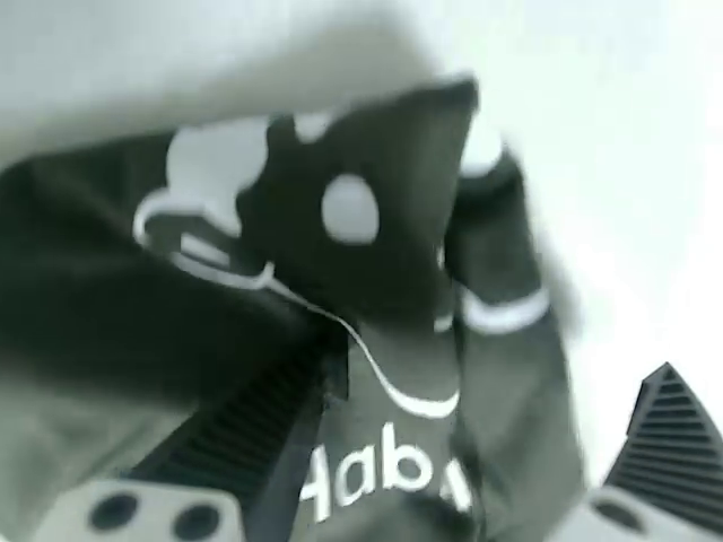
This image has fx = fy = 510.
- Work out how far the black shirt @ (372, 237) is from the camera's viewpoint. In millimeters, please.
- approximately 106 mm
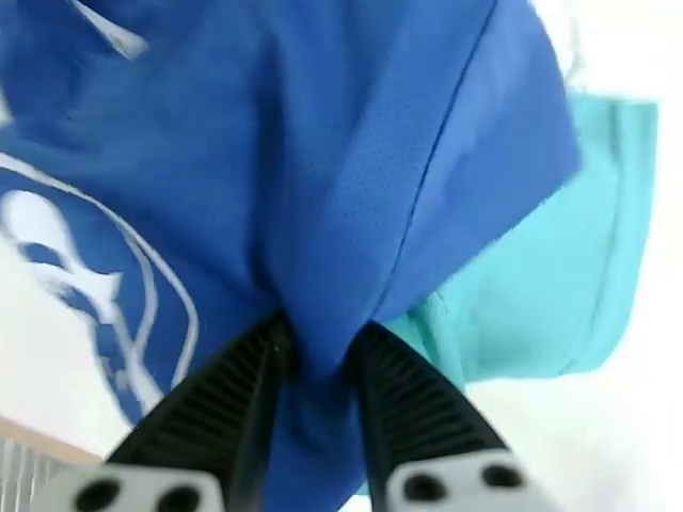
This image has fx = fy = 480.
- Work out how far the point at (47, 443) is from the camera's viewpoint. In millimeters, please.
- approximately 242 mm
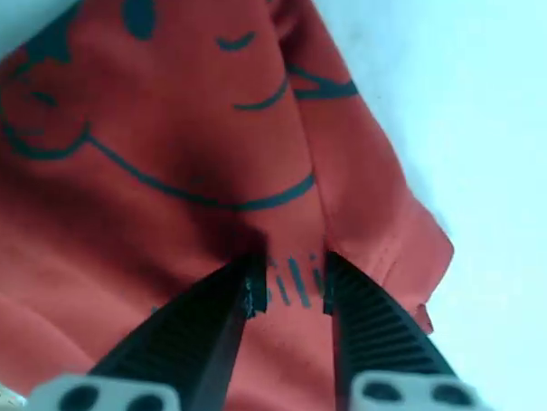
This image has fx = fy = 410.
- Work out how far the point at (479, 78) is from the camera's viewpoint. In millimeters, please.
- approximately 120 mm
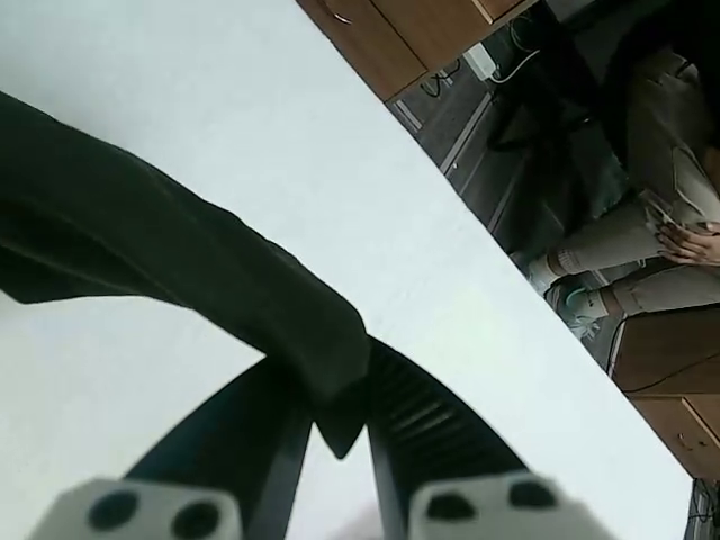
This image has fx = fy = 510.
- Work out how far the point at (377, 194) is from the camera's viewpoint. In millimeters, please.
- approximately 344 mm
